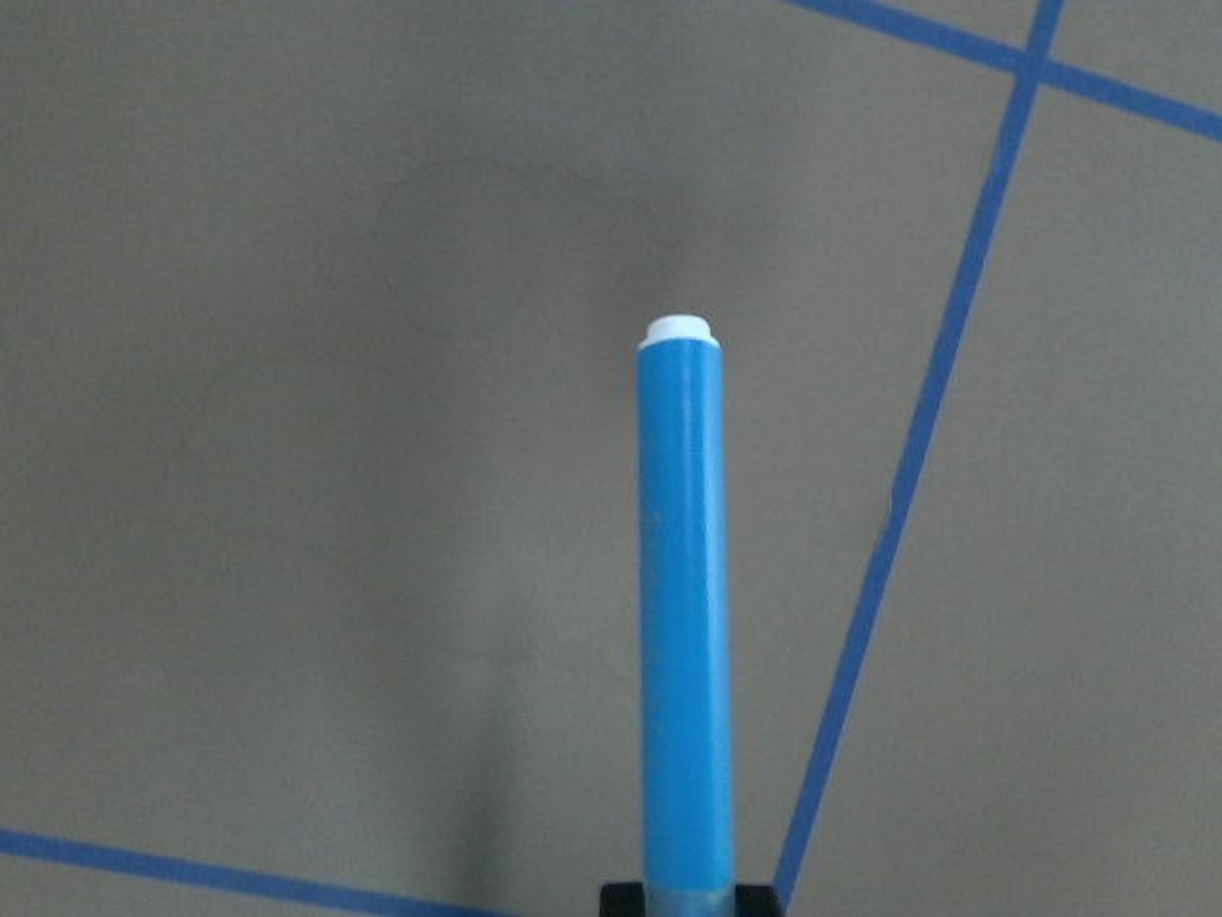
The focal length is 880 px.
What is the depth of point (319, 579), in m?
0.35
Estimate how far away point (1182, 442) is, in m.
0.38
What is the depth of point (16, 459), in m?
0.33
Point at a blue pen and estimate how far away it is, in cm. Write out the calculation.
Position in the image: (684, 616)
Edge pixels: (642, 616), (726, 615)
Size in the image = sqrt((726 - 642)^2 + (616 - 615)^2) = 84 px
Physical size ≈ 1.5 cm
Depth = focal length * physical size / size in the image = 880 * 1.5 / 84 = 15.7 cm
